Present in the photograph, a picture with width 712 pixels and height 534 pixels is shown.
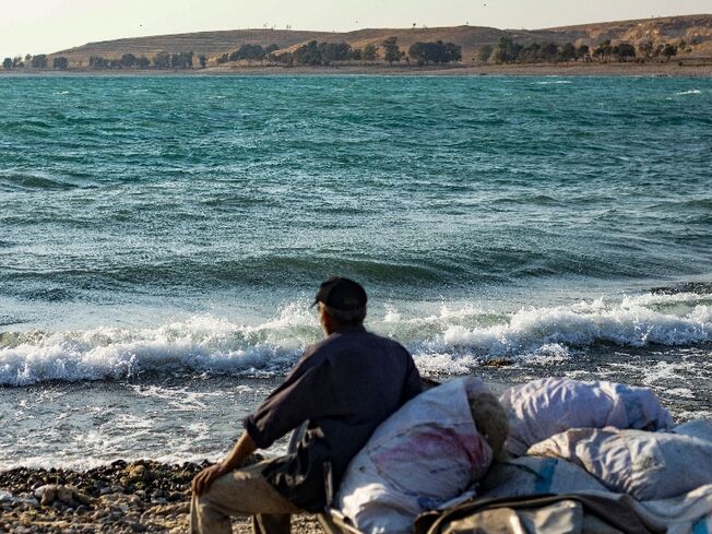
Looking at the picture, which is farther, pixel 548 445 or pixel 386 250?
pixel 386 250

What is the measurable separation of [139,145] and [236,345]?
21910 millimetres

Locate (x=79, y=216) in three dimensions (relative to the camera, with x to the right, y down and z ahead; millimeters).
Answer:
(-4411, -801, 18440)

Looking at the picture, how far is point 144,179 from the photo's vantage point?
78.3 feet

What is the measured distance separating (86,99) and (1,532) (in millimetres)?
56893

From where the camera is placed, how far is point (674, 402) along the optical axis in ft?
28.5

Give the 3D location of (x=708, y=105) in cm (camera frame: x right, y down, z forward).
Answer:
(1694, -778, 5622)

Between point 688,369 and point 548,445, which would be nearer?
point 548,445

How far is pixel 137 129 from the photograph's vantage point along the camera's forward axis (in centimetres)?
3750

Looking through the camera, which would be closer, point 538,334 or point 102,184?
point 538,334

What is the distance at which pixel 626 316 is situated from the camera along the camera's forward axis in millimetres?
11338

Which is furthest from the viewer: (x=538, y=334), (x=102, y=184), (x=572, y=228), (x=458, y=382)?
(x=102, y=184)

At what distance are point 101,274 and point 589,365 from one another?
6.13 meters

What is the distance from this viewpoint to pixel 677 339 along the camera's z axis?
1100 cm

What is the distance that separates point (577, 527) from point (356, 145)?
28.1 metres

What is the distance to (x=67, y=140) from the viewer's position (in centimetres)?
3252

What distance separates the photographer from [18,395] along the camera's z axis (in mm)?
9063

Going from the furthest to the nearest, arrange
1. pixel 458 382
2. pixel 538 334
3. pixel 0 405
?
pixel 538 334, pixel 0 405, pixel 458 382

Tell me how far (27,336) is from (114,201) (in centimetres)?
986

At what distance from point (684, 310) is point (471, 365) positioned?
3.02m

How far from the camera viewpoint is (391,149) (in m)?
31.6

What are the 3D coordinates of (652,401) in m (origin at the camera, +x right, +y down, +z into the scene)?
(1.34, 0.61, 5.27)

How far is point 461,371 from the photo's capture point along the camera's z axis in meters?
9.94
